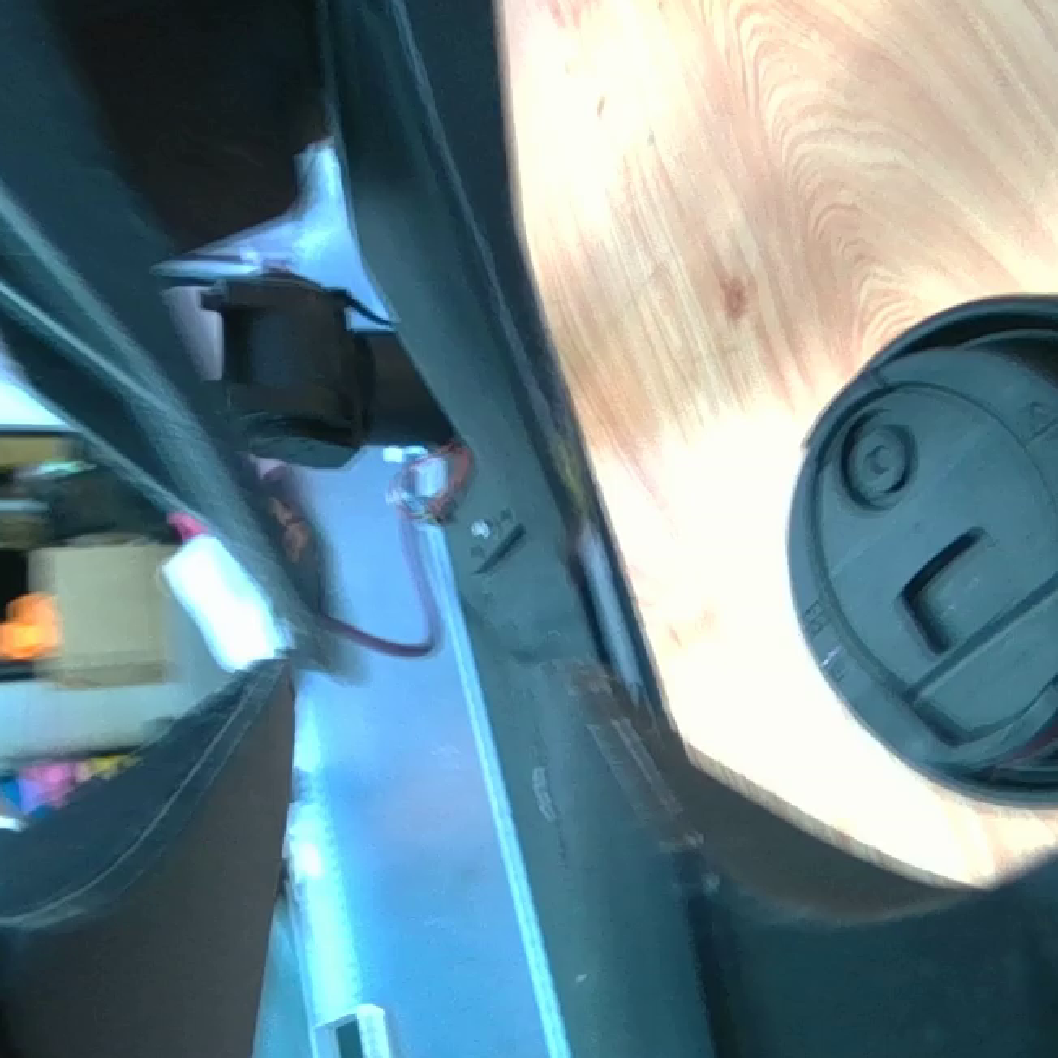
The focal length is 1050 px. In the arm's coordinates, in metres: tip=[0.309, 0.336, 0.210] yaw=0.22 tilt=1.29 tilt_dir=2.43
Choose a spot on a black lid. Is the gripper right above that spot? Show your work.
Black lid: at (1044, 547)
Going straight down, the gripper lands at: (880, 646)
Gap right in the image ~ 0.033 m
Gap up in the image ~ 0.017 m
Image right, in the arm's axes = (cos(yaw), sin(yaw)) = (cos(0.22), sin(0.22)) = (0.976, 0.218)
Image up, in the arm's axes = (-sin(yaw), cos(yaw)) = (-0.218, 0.976)
Move = gap right * image right + gap up * image up = 0.033 * (0.976, 0.218) + 0.017 * (-0.218, 0.976) = (0.029, 0.024) m
Target = tip + move = (0.309, 0.336) + (0.029, 0.024) = (0.338, 0.360) m
Distance to move = sqrt(0.029**2 + 0.024**2) = 0.038 m
Lined up (within 0.02 m)? 0.038 >= 0.02, so no
